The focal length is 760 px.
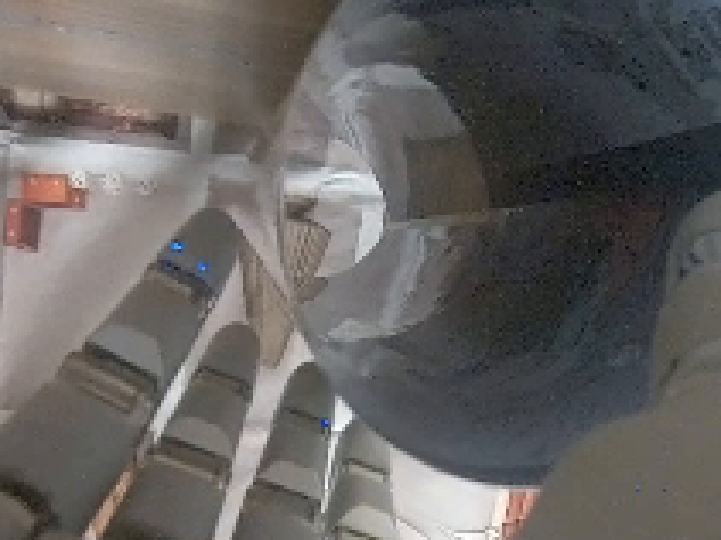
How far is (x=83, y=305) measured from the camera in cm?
62.3

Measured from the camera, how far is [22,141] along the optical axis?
23.93 inches

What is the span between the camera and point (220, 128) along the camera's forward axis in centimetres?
63.0

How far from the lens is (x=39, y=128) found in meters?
0.609

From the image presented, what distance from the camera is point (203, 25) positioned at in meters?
0.303

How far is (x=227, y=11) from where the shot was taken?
27.9 cm

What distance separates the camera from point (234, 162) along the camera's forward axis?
63.5cm

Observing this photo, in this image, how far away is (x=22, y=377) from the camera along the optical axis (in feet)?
2.021
